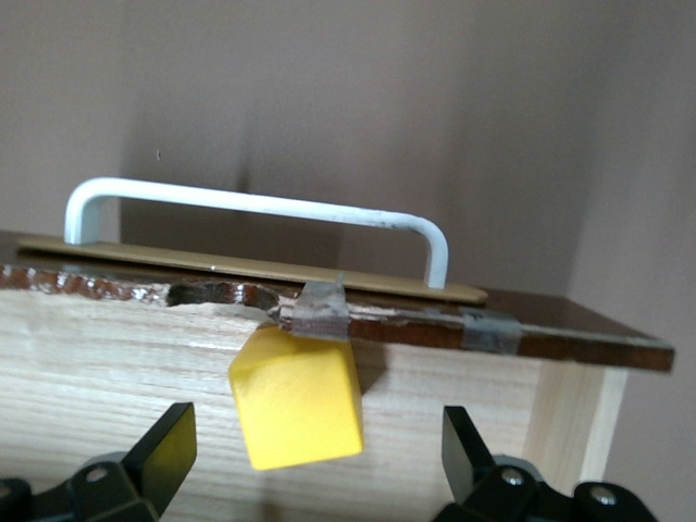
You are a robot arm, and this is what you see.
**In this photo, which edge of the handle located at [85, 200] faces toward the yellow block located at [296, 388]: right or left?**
right

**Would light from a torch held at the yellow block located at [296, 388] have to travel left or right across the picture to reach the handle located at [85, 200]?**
left

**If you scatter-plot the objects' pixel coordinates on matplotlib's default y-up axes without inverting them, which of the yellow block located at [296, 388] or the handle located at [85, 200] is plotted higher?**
the yellow block

